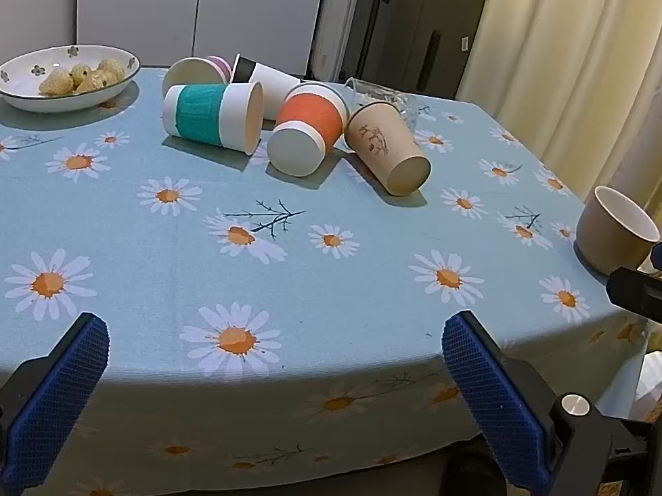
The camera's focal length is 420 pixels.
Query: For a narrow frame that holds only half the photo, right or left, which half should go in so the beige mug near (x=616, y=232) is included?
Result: right
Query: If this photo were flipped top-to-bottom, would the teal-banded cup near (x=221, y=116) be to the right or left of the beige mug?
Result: left
